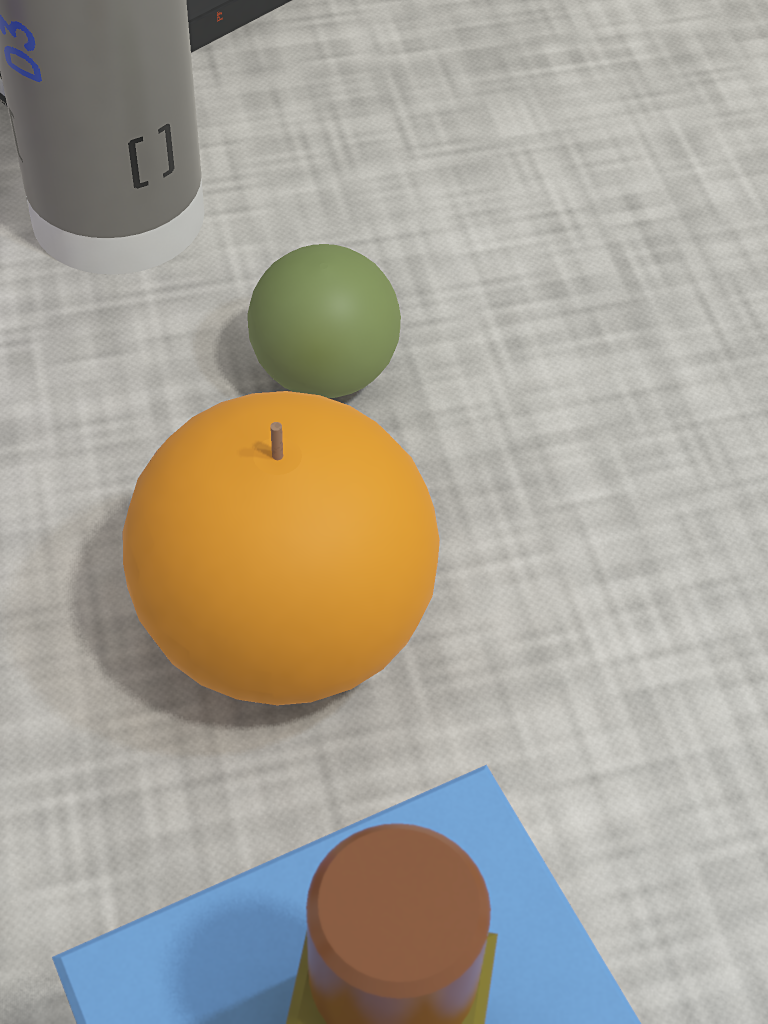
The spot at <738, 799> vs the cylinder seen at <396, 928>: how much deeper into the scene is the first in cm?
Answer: 20.3
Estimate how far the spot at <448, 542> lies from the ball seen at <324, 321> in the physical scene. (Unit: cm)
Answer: 6.8
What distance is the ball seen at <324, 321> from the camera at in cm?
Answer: 42.2
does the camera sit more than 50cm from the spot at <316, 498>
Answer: no
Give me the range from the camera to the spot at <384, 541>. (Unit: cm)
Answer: 35.2
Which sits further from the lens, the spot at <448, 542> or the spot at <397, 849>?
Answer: spot at <448, 542>
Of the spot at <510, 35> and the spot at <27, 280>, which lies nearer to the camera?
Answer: spot at <27, 280>
